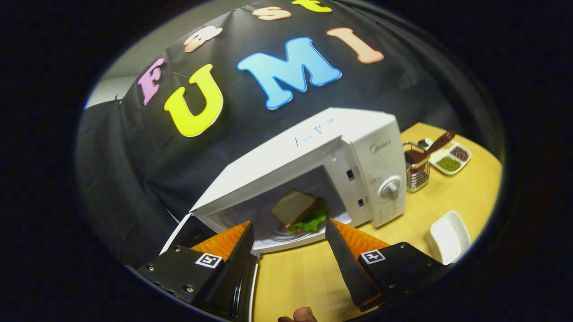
**Question:** Work out how far the point at 183,125 is from the point at 250,192. Use centimeters.
**Answer:** 53.5

**Question:** The point at 400,212 and the white microwave oven at 358,147: distance? Use centimeters.
**Answer:** 20.6

**Question:** I want to know how far the white microwave oven at 358,147 is from the camera. Use centimeters.
**Answer:** 15.3

